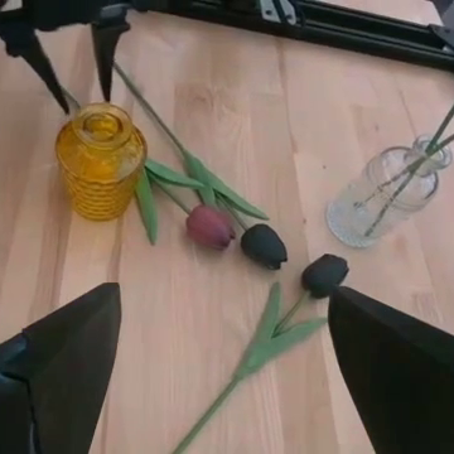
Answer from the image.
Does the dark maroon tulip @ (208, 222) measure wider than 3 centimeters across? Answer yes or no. Yes.
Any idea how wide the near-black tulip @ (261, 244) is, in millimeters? 31 millimeters.
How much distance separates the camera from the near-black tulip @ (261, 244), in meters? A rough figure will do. 0.37 meters.
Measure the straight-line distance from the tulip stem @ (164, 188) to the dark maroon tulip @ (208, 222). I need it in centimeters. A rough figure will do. 6 centimeters.
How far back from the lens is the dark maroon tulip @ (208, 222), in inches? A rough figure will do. 14 inches.
